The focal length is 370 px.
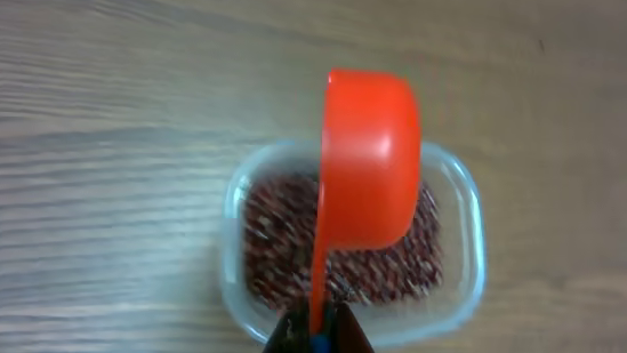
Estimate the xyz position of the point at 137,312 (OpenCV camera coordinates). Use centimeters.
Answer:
(-11.4, 8.8, 24.2)

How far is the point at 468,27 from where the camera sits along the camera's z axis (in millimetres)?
347

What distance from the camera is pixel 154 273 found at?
0.813 ft

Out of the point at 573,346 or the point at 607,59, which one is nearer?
the point at 573,346

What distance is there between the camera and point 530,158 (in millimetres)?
338

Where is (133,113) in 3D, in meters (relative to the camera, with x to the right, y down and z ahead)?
(-0.125, -0.043, 0.262)

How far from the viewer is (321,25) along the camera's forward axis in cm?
31.0

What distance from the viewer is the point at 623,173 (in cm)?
36.3

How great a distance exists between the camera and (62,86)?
0.255 m

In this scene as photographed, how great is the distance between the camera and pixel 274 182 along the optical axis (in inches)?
9.52

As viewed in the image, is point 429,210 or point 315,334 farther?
point 429,210

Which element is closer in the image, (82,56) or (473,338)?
(82,56)

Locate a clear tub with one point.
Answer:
[472, 249]

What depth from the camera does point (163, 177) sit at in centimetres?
26.0

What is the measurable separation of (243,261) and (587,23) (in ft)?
1.418

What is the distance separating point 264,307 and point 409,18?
272mm

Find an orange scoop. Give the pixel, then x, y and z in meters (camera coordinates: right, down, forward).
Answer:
(366,152), at (0.014, -0.006, 0.099)

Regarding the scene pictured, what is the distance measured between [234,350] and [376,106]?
214 millimetres

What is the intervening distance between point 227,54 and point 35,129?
13.7cm
